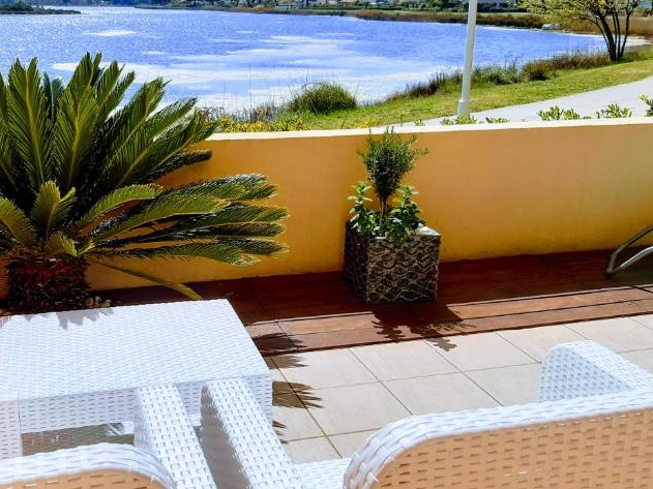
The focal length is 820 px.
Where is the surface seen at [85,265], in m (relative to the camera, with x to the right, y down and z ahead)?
(-1.31, 0.11, 4.41)

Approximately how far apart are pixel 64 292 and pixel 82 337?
1.25m

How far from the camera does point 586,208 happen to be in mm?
6258

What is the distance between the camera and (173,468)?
81.7 inches

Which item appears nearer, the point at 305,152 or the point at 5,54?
the point at 305,152

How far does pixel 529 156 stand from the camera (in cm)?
597

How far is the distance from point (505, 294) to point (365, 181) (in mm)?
1174

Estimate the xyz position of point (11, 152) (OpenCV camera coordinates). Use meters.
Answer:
(-1.62, -0.48, 4.15)

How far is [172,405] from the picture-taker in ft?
8.07

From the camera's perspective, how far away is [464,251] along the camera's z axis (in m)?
6.01

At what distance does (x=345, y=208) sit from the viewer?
563 centimetres

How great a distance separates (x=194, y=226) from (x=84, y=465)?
10.6 feet

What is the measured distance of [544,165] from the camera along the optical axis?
6038mm

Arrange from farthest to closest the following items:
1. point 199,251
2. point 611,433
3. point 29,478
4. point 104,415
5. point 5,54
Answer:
point 5,54 → point 199,251 → point 104,415 → point 611,433 → point 29,478

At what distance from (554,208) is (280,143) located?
2.17m

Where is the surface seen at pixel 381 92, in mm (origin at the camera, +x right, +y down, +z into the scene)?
(1341, -3748, 20387)

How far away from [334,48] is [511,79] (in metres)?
16.9

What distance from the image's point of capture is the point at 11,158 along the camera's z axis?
4.14m

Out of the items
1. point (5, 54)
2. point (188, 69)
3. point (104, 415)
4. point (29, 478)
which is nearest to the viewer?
point (29, 478)

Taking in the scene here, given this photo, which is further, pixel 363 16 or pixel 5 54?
pixel 363 16

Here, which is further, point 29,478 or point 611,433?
point 611,433

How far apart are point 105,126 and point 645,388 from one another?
326cm

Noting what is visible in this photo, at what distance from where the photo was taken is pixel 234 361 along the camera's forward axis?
9.69ft
